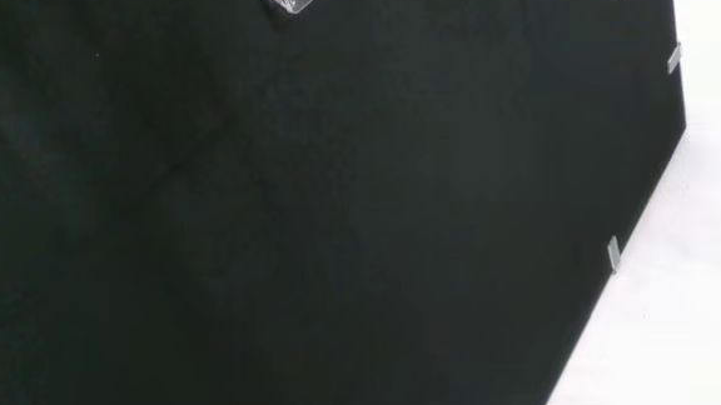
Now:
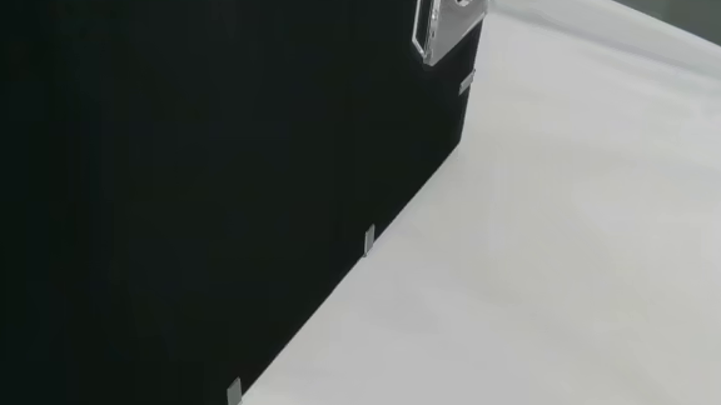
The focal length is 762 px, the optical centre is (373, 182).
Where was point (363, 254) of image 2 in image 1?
[612, 271]
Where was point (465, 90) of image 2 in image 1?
[674, 69]
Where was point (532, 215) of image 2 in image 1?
out of view
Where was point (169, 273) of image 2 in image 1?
[410, 322]
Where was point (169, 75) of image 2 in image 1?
[355, 117]
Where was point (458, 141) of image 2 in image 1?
[684, 126]
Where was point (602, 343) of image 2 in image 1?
out of view
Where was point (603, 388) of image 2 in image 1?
out of view
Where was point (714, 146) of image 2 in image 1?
out of view
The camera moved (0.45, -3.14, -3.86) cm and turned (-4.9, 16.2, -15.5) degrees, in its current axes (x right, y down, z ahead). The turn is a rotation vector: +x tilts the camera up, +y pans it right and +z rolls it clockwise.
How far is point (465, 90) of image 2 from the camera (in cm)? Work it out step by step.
Match in image 1: (674, 69)
Lens distortion: small
Without the rotation = (674, 69) rotated by (4.9, -16.2, 15.5) degrees = (475, 64)
Shift in y = 64 - 90 = -26 px
Pixels from centre = 64 - 182 = -118 px
Depth = (focal length · move down - pixels from centre · move ahead) / shift = (762 · (-3.14) - (-118) · (-3.86)) / (-26) = (-2392.68 - 455.48) / (-26) = -2848.16 / (-26) = 109.5 cm
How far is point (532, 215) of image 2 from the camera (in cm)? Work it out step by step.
Match in image 1: out of view, so can't triangulate
Estimated depth ≈ 106.9 cm
